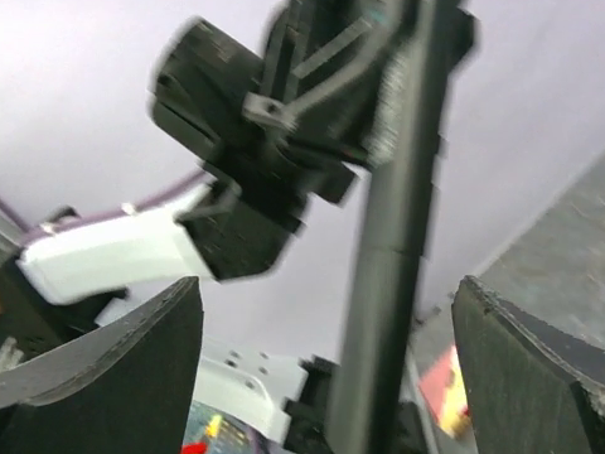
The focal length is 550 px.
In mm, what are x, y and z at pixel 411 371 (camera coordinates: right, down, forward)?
(136, 179, 668)

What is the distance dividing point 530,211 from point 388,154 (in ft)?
2.197

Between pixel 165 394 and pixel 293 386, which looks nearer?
pixel 165 394

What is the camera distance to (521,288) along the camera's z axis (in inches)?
23.49

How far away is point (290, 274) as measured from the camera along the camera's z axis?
2.637 ft

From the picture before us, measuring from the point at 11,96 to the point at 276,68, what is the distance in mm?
629

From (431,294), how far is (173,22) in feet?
1.701

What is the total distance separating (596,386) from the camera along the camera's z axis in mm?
72

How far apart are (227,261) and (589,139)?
1.893 feet

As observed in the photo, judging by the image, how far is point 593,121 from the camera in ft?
2.333

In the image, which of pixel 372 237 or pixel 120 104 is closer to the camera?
pixel 372 237

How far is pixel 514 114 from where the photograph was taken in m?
0.715

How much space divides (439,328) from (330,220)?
21.2 centimetres

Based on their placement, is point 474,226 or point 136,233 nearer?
point 136,233

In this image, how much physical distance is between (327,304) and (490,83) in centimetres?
38.8

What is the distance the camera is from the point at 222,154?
0.336 meters

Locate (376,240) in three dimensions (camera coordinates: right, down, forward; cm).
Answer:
(2.1, 0.4, 14.9)

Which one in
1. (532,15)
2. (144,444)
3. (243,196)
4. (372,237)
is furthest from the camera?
(532,15)

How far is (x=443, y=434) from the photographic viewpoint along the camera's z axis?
1.759 ft

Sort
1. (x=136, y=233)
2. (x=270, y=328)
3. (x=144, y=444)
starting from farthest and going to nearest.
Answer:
1. (x=270, y=328)
2. (x=136, y=233)
3. (x=144, y=444)

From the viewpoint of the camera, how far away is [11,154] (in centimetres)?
77.6

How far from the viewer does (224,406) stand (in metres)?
0.495

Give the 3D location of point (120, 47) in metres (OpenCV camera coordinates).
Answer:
(-0.235, -0.233, 0.719)
